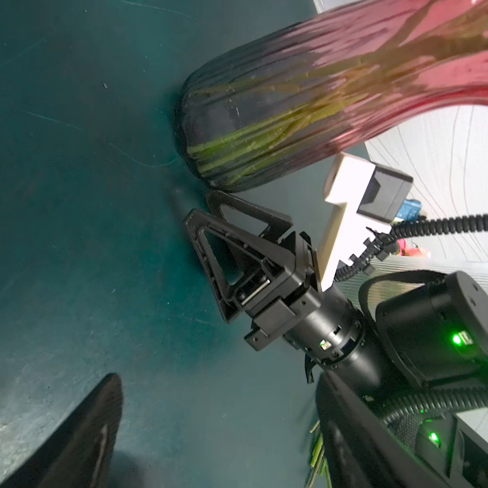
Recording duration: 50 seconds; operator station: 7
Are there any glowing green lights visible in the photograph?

Yes, glowing green lights are visible.

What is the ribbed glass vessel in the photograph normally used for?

Holding flowers or plant stems

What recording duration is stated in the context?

50 seconds

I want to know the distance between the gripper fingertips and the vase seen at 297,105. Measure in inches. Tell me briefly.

It measures 6.2 inches.

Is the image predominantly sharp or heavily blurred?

Predominantly sharp

